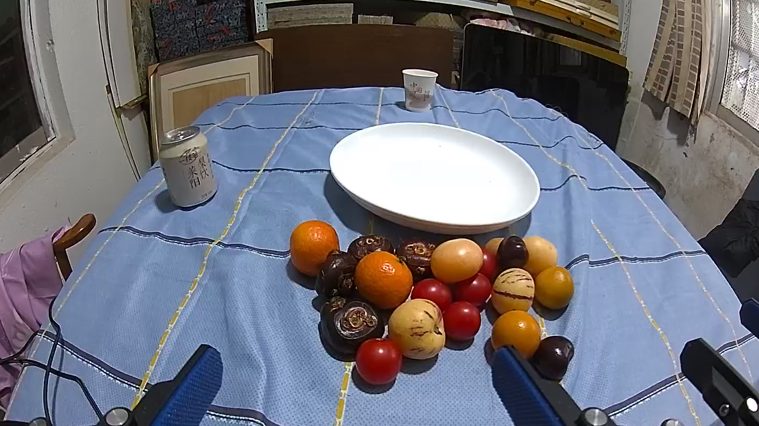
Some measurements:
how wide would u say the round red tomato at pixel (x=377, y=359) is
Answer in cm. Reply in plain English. Something like 2.9 cm.
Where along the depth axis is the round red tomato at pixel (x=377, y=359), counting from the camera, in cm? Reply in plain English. Depth: 19.8 cm.
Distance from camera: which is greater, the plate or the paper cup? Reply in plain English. I think the paper cup.
